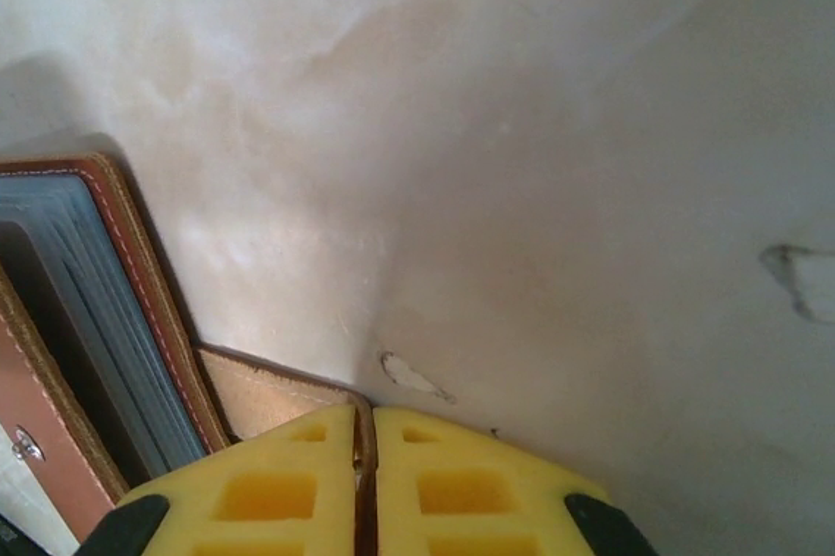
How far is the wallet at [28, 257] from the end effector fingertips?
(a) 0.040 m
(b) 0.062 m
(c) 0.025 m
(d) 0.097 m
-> b
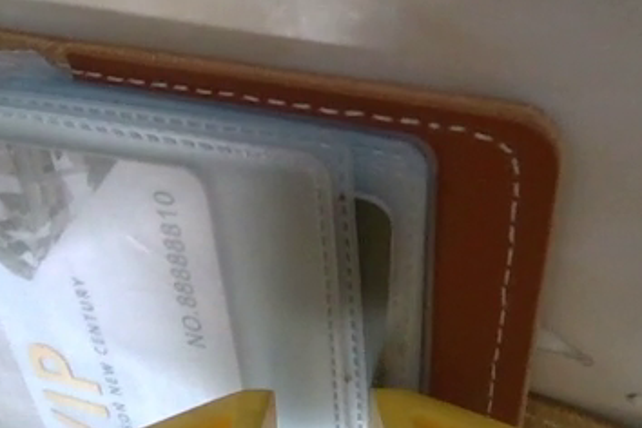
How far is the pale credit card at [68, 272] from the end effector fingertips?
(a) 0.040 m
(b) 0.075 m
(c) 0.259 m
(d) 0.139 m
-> a
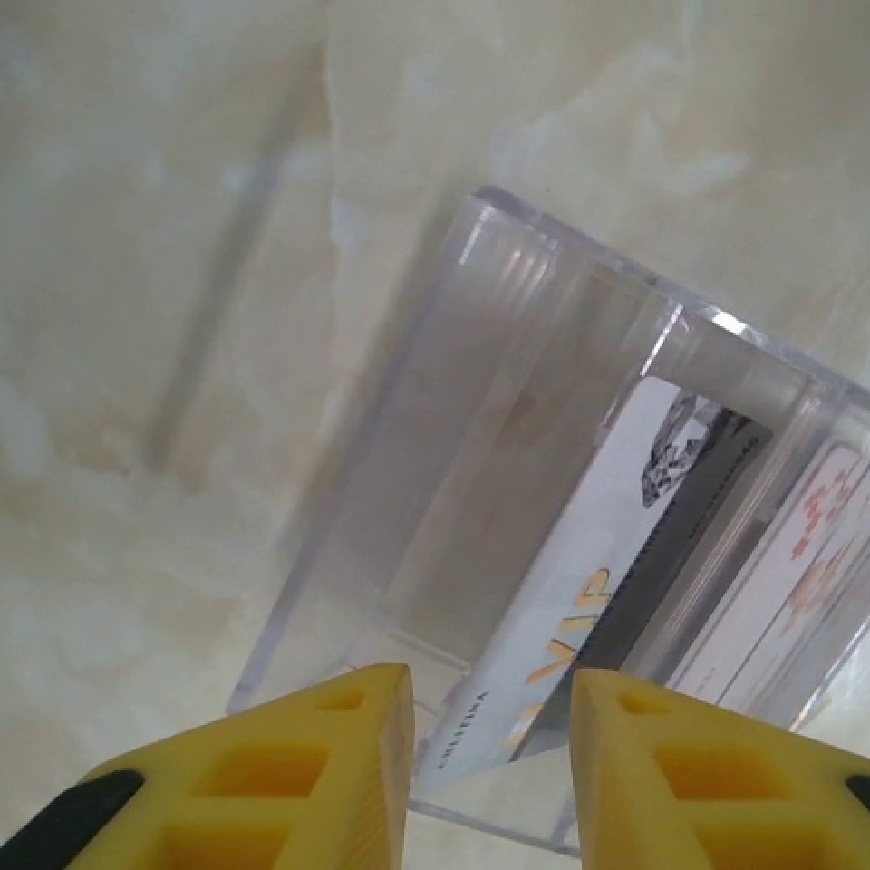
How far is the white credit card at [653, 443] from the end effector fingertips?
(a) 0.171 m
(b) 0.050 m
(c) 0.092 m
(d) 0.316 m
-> b
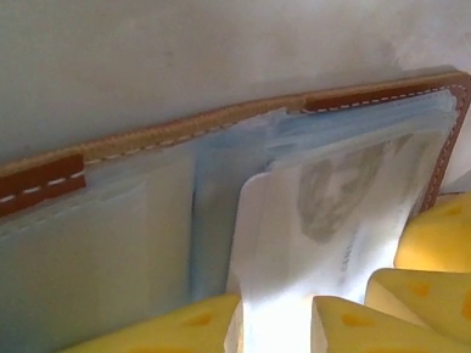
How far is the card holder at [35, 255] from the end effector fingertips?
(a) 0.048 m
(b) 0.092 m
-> a
